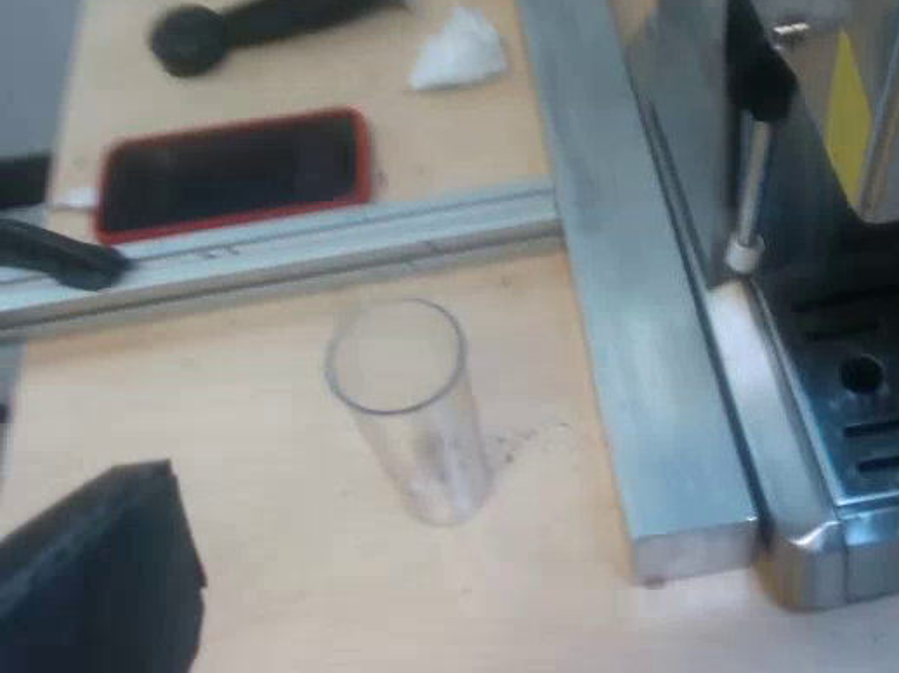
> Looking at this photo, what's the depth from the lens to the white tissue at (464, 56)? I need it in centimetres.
61.4
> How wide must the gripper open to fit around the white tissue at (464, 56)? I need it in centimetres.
3.6
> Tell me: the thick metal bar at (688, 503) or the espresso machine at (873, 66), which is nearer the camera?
espresso machine
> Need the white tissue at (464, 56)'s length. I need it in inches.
2.0
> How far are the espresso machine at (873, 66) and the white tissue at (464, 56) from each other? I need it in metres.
0.401
